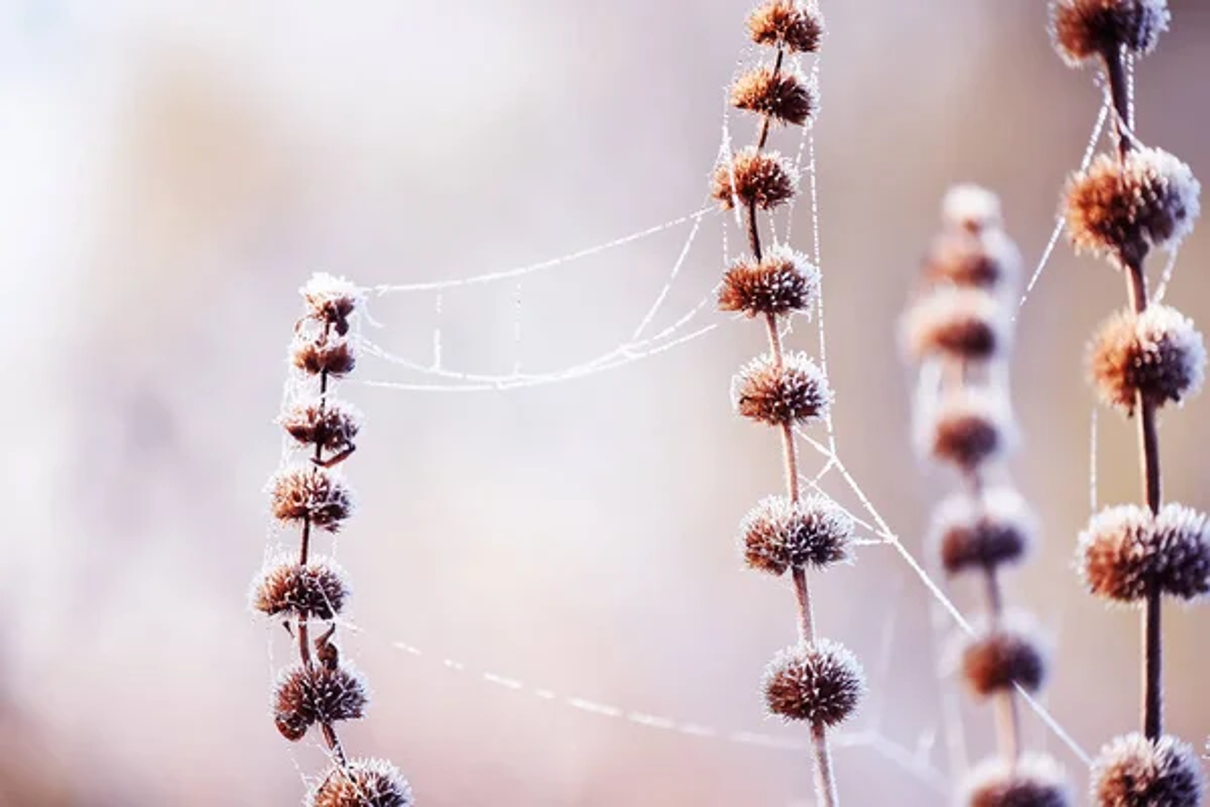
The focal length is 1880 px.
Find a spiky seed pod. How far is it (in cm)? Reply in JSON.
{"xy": [1132, 204], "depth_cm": 26.6}
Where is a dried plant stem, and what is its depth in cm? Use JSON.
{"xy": [1148, 434], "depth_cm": 26.5}
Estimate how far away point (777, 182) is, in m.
0.31
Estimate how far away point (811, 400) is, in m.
0.31
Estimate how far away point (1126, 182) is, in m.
0.27
